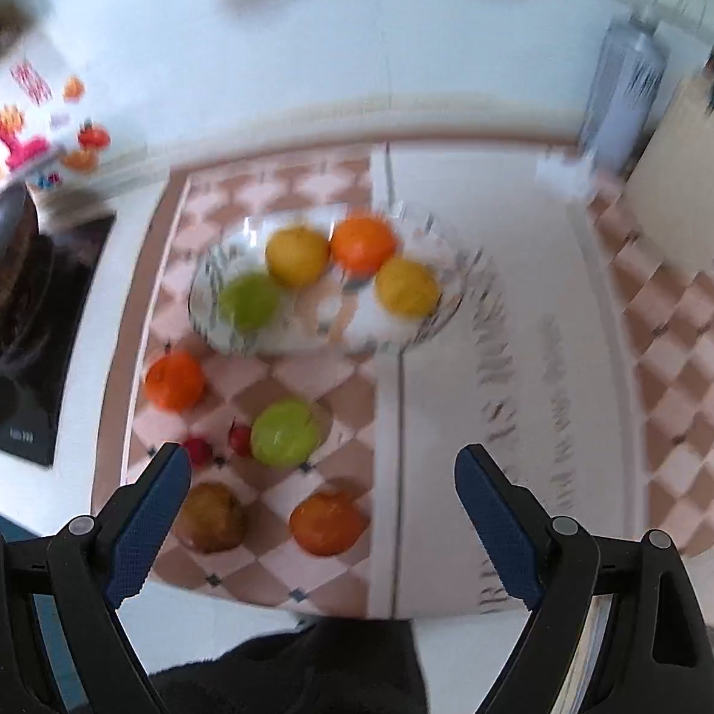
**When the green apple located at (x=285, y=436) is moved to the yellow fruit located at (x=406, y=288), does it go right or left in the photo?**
right

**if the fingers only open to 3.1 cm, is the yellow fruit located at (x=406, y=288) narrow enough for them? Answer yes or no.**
no

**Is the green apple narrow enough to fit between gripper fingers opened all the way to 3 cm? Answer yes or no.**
no

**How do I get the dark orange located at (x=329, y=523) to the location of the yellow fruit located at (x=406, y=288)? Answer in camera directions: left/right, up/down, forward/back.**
right: 6.4 cm / up: 17.8 cm / forward: 4.5 cm

